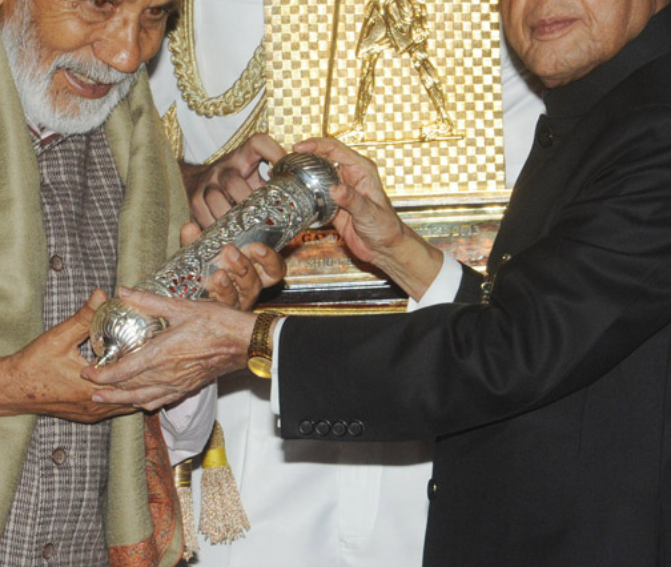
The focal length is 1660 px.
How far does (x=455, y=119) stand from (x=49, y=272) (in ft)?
3.04

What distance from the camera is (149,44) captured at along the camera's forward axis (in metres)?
2.61

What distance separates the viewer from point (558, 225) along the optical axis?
97.3 inches

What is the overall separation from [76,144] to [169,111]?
79cm

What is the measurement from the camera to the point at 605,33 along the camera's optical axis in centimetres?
260

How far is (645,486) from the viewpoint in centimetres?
244

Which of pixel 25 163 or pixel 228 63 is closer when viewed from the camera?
pixel 25 163

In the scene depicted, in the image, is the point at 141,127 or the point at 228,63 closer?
the point at 141,127

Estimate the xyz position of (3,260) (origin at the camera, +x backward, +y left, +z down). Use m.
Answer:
(-2.43, 0.49, -0.03)

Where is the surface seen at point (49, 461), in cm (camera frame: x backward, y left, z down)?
(-254, 44, 27)

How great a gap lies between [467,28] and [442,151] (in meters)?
0.24

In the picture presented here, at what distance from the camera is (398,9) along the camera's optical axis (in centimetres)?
311

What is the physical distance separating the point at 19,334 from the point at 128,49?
18.7 inches

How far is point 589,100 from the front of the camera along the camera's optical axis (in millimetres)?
2629

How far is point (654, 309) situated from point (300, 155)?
2.30 ft

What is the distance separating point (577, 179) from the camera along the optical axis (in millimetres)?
2528

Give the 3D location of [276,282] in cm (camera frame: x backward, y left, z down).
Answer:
(-282, 10, 0)

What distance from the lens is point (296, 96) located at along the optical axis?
3121 mm

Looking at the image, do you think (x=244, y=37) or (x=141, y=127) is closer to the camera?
(x=141, y=127)

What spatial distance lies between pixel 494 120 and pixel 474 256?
0.26 m

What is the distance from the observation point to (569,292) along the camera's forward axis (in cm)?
240
